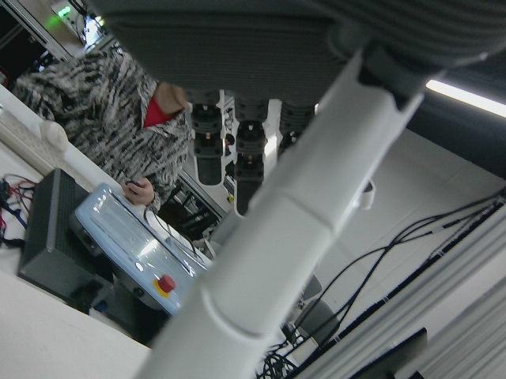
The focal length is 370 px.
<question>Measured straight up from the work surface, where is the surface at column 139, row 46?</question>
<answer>257 mm.</answer>
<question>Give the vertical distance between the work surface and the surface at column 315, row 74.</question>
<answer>285 mm.</answer>
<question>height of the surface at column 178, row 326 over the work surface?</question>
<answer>230 mm.</answer>
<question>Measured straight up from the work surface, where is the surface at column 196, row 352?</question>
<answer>231 mm.</answer>
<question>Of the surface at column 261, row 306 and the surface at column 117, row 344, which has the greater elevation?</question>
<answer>The surface at column 261, row 306.</answer>
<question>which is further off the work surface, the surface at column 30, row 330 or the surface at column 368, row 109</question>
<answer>The surface at column 368, row 109.</answer>
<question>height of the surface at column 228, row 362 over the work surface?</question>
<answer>235 mm.</answer>
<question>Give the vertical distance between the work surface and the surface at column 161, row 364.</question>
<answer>224 mm.</answer>
